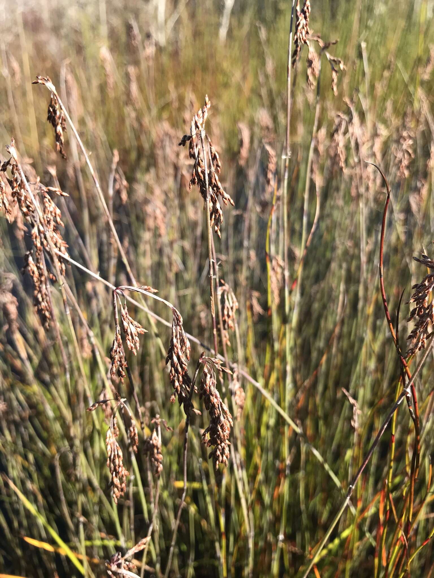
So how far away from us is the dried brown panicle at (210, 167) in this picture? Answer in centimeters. That's 22.0 cm.
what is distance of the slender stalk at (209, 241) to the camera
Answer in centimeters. Its depth is about 23.9 cm.
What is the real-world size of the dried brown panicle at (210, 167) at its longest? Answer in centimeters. Looks like 5.7 cm.
